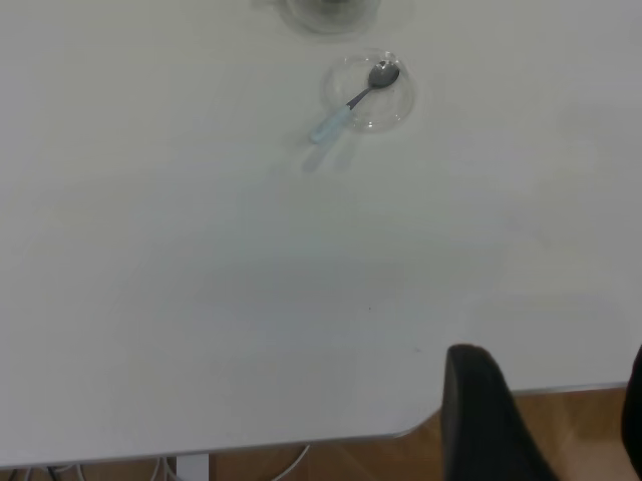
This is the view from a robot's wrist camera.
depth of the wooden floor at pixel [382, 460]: 51.7 in.
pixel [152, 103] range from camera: 22.1 in.
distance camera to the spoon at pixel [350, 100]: 22.4 in.
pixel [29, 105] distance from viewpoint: 21.8 in.
